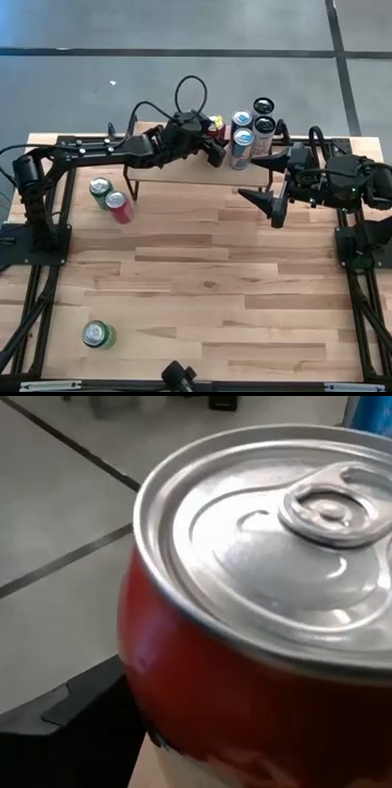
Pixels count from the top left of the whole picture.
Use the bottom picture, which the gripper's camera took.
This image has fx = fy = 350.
relative position of the red can at pixel [327, 614] wrt fingertips in gripper coords -> Approximately 7 mm to the right, 27 mm up and 31 mm back.
